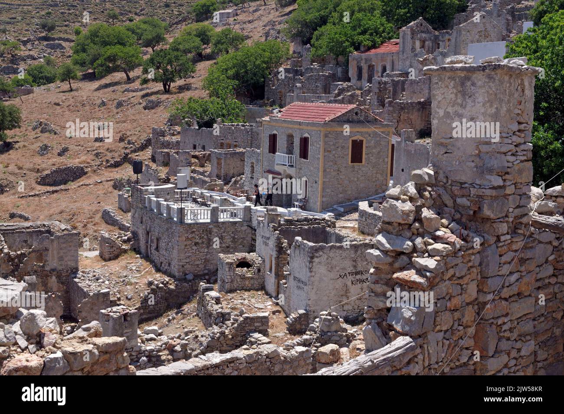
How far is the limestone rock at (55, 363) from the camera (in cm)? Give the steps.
Opposite edges: (43, 369), (69, 369)
Physical size: about 23.1 cm
Apparent size = 69 - 43 = 26 px
Focal length: about 750 px
Depth = focal length * physical size / apparent size = 750 * 23.1 / 26 = 666.3 cm
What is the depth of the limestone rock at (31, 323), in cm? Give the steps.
Opposite edges: (32, 309), (32, 337)
Physical size: about 25.3 cm
Apparent size = 337 - 309 = 28 px
Depth = focal length * physical size / apparent size = 750 * 25.3 / 28 = 677.7 cm
